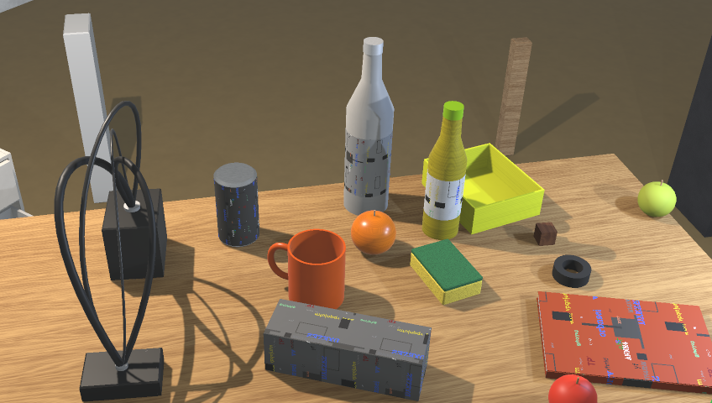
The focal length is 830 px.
How much distance separates the camera from the surface at (242,75)?
A: 13 feet
B: 5 feet
C: 8 feet
A
distance camera the surface at (120,367)
A: 35 feet
B: 3 feet
C: 7 feet
D: 16 feet
B
How far does the camera sit from the bottle located at (446,177)?
A: 9 feet
B: 4 feet
B
